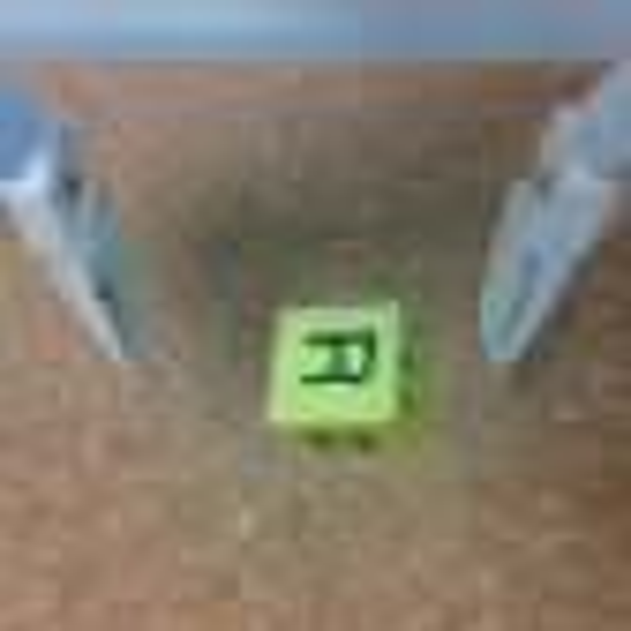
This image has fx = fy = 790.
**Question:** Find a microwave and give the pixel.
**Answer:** The camera can't see the microwave from here.

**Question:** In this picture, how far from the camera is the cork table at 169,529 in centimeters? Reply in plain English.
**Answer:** About 24 centimeters.

